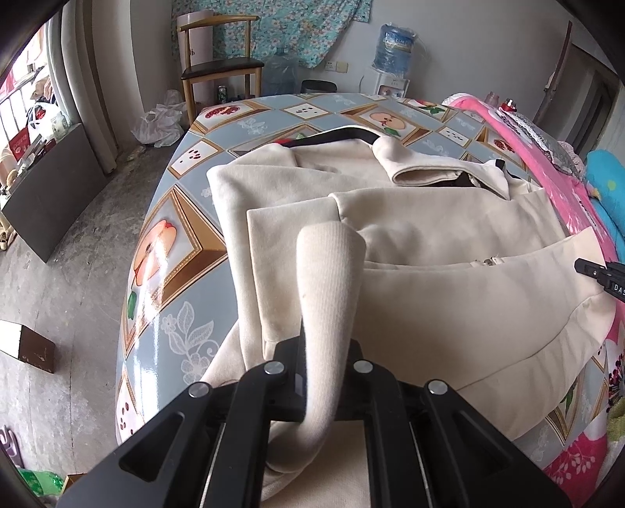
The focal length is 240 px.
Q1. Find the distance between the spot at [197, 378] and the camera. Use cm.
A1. ~12.6 centimeters

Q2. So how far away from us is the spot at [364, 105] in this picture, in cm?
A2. ~39.0 centimeters

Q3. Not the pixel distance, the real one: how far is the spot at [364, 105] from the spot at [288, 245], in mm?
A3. ~392 millimeters

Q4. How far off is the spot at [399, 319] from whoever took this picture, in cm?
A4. ~14.2 centimeters

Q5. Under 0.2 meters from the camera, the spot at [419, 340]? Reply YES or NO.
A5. YES

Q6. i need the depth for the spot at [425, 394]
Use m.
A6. ~0.066 meters

